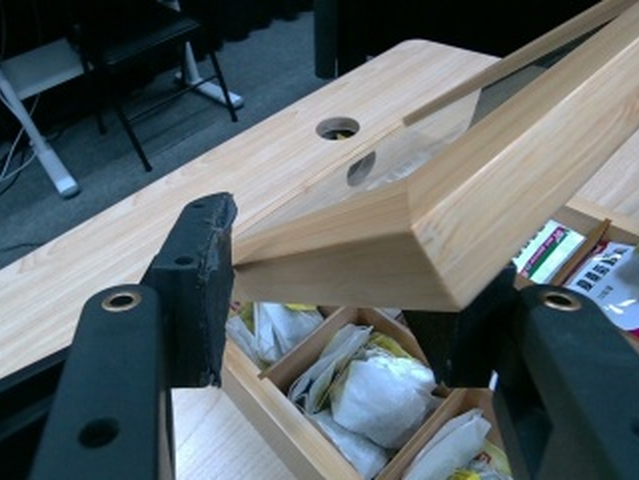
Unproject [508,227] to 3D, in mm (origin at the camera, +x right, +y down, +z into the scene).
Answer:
(31, -2, 74)

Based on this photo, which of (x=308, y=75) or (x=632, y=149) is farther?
(x=308, y=75)

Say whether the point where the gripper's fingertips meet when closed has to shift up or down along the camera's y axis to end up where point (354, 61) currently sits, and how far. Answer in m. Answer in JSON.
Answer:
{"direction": "up", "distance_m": 0.647}

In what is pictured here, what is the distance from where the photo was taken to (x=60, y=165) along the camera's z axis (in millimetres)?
1632

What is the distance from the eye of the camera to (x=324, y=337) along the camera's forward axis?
22.9 cm

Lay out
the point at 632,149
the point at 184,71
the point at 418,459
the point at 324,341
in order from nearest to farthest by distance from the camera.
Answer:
the point at 418,459 → the point at 324,341 → the point at 632,149 → the point at 184,71

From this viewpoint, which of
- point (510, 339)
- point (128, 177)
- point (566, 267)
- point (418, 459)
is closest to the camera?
point (510, 339)

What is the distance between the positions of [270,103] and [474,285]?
1.96 metres

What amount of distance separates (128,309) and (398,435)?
6.94 inches

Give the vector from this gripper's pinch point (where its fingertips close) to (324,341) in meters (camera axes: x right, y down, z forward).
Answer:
(0.006, 0.057, 0.121)

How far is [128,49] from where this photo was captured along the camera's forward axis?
4.661ft

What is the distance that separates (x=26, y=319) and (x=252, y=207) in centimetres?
21.6

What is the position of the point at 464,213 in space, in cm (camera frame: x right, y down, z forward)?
(2.2, -0.4, 7.0)

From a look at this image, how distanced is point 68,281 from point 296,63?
2.06 metres

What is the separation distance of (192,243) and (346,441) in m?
0.16

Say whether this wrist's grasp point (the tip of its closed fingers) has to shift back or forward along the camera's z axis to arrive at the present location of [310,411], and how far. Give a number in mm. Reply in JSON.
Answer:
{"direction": "forward", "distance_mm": 100}

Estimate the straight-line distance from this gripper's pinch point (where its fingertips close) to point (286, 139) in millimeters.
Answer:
404

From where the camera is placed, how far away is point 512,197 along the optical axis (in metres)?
0.07

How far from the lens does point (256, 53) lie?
232.8 centimetres

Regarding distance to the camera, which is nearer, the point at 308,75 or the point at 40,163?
the point at 40,163

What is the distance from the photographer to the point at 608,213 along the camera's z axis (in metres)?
0.27

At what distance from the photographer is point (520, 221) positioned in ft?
0.25

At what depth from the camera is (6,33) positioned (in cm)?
161.7

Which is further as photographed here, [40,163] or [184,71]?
[184,71]

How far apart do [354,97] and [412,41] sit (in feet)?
0.58

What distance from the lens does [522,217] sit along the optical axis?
0.08 meters

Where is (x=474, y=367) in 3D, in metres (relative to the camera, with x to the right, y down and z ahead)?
(0.031, 0.026, 0.091)
